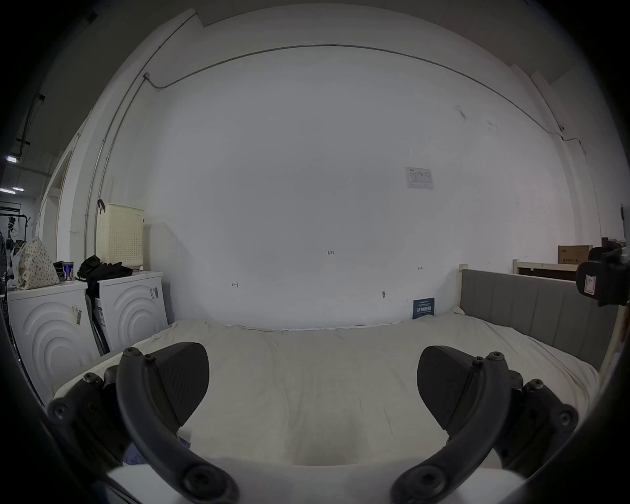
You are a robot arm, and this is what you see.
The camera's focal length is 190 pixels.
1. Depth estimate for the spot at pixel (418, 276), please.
Close to 114.1 cm.
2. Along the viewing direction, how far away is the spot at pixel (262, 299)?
It's 116.7 cm away.
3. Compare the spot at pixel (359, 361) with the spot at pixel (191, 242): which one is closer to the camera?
That's the spot at pixel (359, 361).
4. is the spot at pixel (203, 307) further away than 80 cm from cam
yes
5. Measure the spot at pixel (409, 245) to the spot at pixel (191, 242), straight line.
It's about 154.4 cm.
